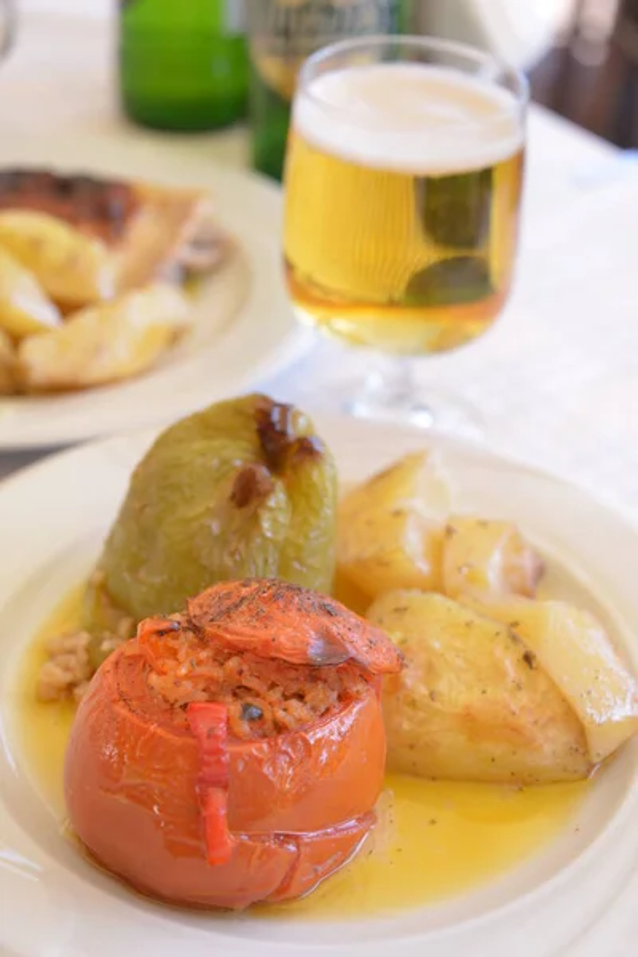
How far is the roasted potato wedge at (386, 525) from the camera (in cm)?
53.3
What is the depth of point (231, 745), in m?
0.45
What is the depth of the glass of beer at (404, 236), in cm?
58.8
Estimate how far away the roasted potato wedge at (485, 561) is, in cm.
52.7
